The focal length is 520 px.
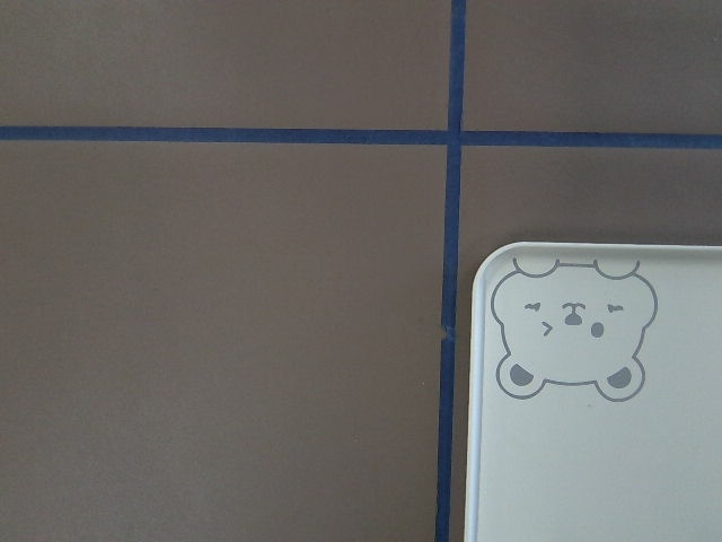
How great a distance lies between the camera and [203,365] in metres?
0.380

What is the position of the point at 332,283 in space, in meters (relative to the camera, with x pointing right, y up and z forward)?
(-0.021, -0.007, 0.372)

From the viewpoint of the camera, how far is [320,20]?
0.360 metres

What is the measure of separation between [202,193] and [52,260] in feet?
0.397

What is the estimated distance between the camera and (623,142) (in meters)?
0.357

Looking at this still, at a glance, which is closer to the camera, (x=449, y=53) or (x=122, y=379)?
(x=449, y=53)

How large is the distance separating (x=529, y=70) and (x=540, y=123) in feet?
0.120

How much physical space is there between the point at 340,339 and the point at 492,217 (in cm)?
13.7

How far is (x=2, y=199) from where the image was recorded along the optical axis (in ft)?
1.240

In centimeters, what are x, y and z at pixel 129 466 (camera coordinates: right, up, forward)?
(-17.2, -14.2, 38.7)

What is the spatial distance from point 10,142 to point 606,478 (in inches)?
19.19

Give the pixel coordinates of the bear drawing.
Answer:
(575, 328)

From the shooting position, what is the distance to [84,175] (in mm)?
374

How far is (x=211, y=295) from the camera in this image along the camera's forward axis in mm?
376

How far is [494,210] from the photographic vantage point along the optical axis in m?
0.364

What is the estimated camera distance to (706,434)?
366 millimetres
